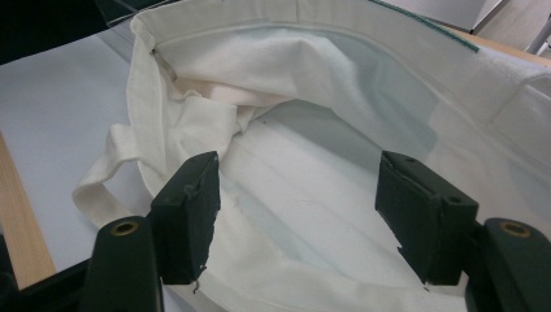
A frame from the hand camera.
What's the depth of the spot at (351, 39) in this frame? Answer in m.
I'd say 0.22 m.
Please verify whether the lens is less than 0.04 m from the spot at (153, 224).
No.
Looking at this photo, what's the depth of the spot at (359, 290)? Answer in m.
Somewhere near 0.18 m.
Could you work out the distance between the spot at (153, 224) and the spot at (248, 194)? Answer in m.
Approximately 0.17 m.
Find the distance between the spot at (51, 90) and the camera. Answer in m.
Estimated at 0.35 m.
Find the distance between the spot at (113, 251) and the camera. Answer in m.
Somewhere near 0.06 m.
The spot at (95, 98) — depth? Answer in m.
About 0.34 m from the camera.
